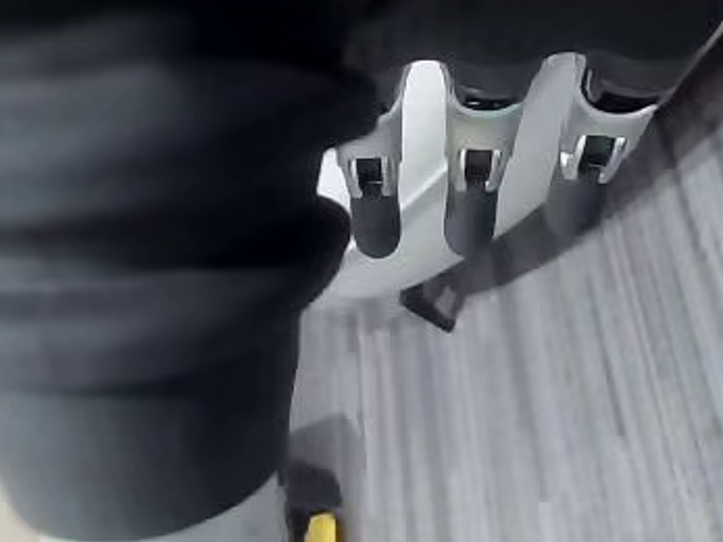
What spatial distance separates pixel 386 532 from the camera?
99.9 centimetres

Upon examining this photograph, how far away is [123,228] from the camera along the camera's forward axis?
0.153ft

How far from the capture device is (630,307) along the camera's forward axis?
758 millimetres

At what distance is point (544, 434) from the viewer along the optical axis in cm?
80.0

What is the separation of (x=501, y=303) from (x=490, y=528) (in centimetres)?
32.8

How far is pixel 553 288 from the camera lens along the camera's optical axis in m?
0.865

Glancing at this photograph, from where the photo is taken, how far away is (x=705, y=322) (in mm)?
678

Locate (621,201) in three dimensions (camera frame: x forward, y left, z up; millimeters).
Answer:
(816, -334, 89)

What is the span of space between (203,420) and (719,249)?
76.0 centimetres

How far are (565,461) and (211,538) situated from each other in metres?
0.788

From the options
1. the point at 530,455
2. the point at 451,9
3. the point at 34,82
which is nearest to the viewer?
the point at 34,82

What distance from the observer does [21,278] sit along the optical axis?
0.048m

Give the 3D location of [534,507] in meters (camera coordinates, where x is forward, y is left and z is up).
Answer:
(0.776, -0.224, -0.306)

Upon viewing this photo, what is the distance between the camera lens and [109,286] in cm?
4.8

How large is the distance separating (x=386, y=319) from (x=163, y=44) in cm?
113.7

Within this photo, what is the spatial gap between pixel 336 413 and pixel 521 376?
1.558ft

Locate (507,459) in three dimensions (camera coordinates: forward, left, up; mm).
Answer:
(836, -201, -260)

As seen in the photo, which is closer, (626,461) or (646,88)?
(646,88)

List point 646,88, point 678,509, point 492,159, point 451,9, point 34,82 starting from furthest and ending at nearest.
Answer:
point 678,509 > point 492,159 > point 646,88 > point 451,9 > point 34,82

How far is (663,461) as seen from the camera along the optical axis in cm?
66.1

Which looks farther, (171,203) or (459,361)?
(459,361)

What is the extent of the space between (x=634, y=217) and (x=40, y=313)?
0.834 meters

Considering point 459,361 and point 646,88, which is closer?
point 646,88
